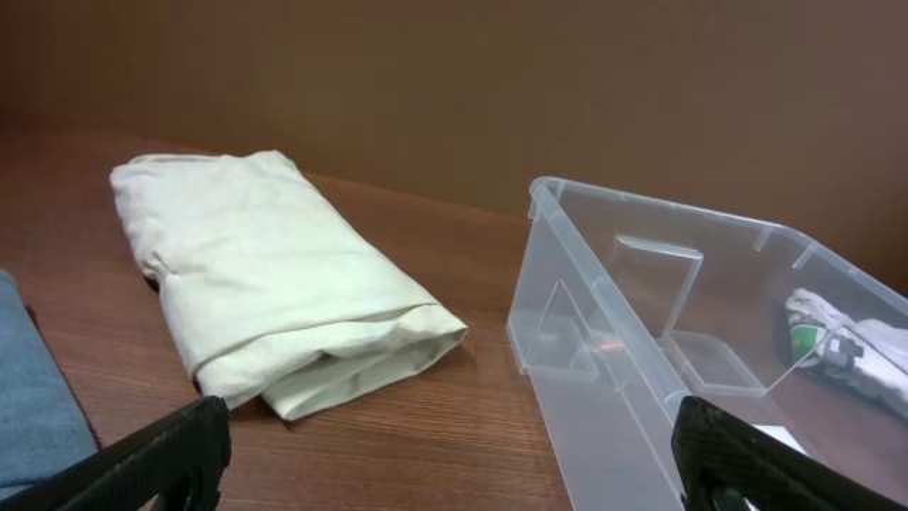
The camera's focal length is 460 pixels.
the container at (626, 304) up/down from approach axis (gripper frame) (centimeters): down: 5.0
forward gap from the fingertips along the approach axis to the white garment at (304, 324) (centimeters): 17.7
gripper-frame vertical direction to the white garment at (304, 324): down
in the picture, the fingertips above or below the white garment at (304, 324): below
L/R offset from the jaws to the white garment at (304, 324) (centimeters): left: 9.7
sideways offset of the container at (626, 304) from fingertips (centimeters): right: 8.6
